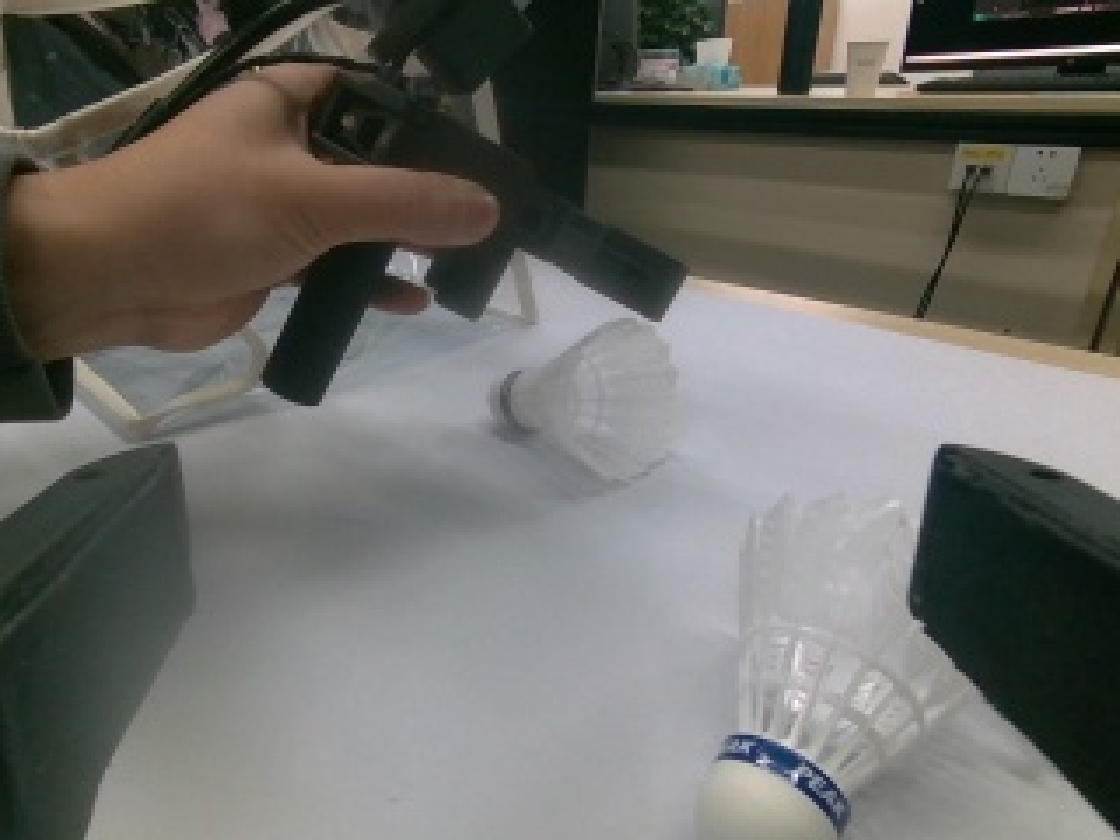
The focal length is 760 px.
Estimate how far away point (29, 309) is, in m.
0.209
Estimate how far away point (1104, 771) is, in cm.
7.0
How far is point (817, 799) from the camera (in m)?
0.139
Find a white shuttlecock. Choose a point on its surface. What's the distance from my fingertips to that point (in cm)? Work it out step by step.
Where the fingertips would meet: pixel (542, 463), depth ≈ 11.2 cm
White shuttlecock: pixel (852, 680), depth ≈ 15.1 cm
Ahead = object depth − fingertip depth = 15.1 − 11.2 = 3.9 cm
Right of the fingertips ≈ 6.5 cm
Down from the fingertips ≈ 4.6 cm
Straight-line distance = √(ahead² + right² + down²) = √(3.9² + 6.5² + 4.6²) = 8.9 cm
